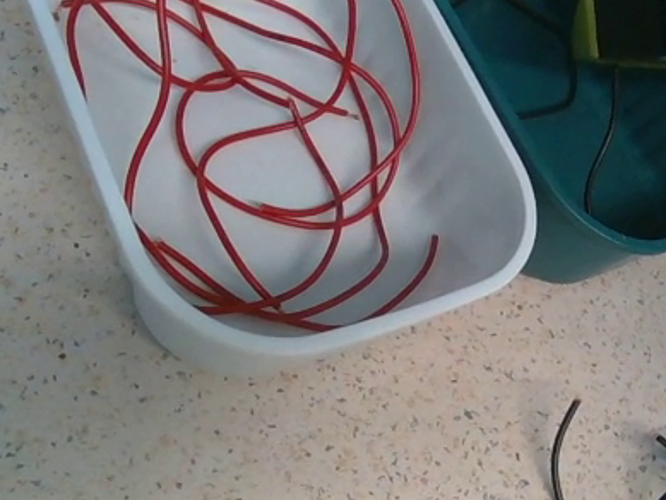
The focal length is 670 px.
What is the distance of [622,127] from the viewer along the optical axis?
0.407m

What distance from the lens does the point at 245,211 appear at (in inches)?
11.56

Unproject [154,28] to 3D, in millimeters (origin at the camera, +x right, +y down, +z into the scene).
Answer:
(-81, -101, 323)

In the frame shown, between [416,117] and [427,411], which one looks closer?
[427,411]

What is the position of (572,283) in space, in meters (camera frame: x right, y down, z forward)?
(0.127, 0.018, 0.343)

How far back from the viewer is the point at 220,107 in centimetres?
31.7

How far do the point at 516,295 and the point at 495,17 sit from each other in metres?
0.191

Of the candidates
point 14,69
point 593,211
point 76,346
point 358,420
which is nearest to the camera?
point 76,346

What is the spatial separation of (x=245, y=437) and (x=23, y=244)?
11.1 cm

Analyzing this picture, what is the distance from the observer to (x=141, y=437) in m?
0.240

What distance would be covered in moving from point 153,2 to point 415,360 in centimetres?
20.8

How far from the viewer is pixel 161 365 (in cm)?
25.4

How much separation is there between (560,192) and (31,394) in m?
0.216

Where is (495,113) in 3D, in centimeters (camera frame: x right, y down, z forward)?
(6.9, -5.7, 28.3)

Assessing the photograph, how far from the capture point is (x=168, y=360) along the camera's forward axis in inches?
10.09

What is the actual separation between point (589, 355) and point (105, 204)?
23.9 centimetres

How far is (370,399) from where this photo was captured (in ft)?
0.903

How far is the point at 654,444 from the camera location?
0.313m

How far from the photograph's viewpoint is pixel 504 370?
30.4 centimetres

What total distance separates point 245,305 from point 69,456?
83 millimetres

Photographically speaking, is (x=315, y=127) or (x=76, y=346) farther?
(x=315, y=127)

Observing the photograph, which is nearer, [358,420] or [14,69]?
[358,420]

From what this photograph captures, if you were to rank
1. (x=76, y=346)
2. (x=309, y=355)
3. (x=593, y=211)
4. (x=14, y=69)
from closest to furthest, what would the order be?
(x=309, y=355), (x=76, y=346), (x=14, y=69), (x=593, y=211)
